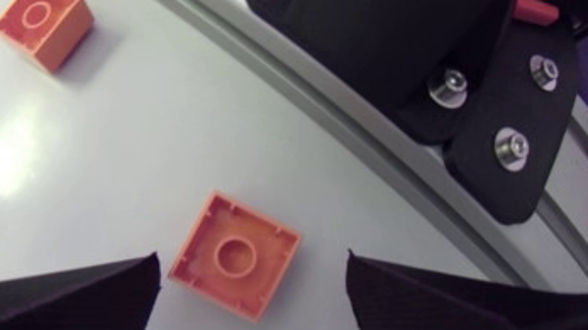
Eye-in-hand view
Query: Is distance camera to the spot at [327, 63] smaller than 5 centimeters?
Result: no
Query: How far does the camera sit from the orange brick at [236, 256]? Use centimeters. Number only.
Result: 12.0
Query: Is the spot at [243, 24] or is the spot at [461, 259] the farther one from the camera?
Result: spot at [461, 259]
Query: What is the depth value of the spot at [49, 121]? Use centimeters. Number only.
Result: 13.5
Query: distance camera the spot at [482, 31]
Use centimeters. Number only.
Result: 9.1
